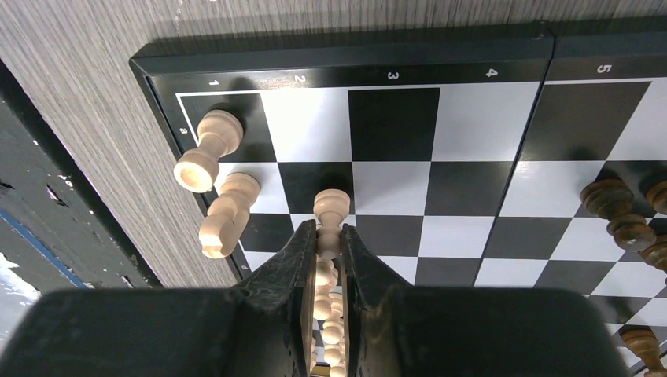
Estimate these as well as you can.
the light tan chessman near (228, 215) est. width (cm):
1.5
measured depth of the light tan chessman near (228, 215) (cm):
13.3
distance the board near (462, 125) to the light tan chessman near (228, 215) (cm):
9.5
